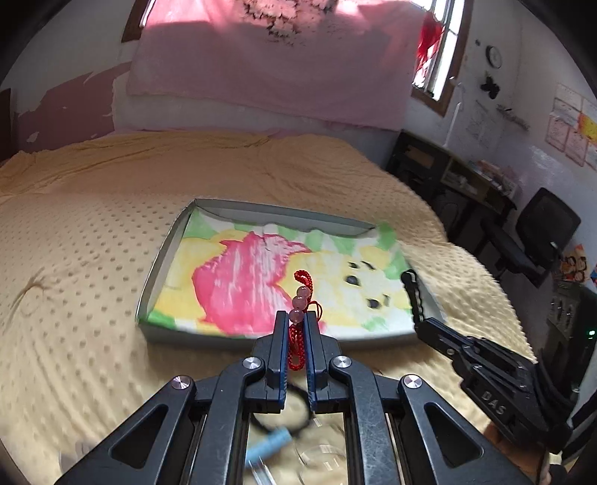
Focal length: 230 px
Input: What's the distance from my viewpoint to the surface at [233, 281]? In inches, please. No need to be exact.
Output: Approximately 11 inches.
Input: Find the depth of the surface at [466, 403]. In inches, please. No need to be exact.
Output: Approximately 7 inches.
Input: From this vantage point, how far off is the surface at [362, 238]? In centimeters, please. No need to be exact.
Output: Approximately 42 centimeters.
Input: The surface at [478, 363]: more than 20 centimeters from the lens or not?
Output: No.
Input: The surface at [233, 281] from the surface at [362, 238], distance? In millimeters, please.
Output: Approximately 258 millimeters.
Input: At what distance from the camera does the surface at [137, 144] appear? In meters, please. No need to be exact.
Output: Approximately 0.67 meters.
